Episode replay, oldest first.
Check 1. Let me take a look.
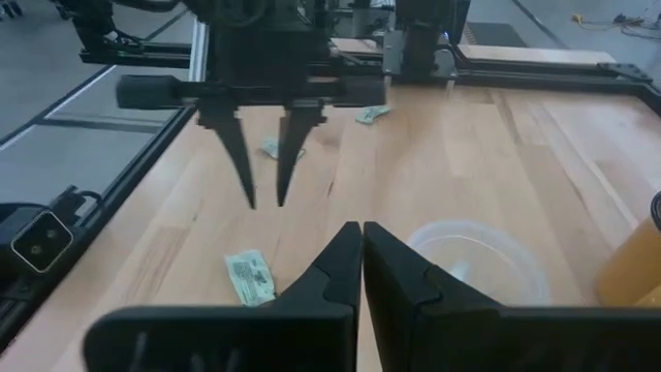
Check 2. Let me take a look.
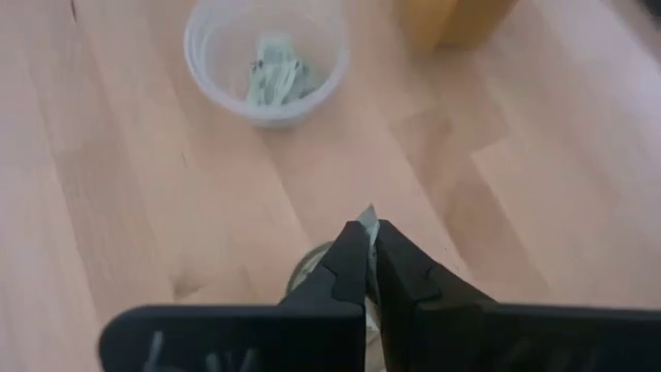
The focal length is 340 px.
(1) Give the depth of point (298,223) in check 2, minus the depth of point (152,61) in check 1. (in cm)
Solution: -38.9 cm.
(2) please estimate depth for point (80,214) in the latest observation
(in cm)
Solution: 22.2 cm.
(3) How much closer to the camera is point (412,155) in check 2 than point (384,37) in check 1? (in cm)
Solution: 42.4 cm.
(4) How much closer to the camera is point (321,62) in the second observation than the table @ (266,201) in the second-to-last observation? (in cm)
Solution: 12.2 cm.
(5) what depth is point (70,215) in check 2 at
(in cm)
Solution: 22.1 cm.
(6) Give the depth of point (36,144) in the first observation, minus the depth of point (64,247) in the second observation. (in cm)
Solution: 168.4 cm.
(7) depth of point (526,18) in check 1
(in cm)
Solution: 366.9 cm.
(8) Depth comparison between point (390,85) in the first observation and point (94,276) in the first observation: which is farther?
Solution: Point (390,85) in the first observation.
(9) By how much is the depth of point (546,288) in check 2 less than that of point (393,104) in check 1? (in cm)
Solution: 30.3 cm.
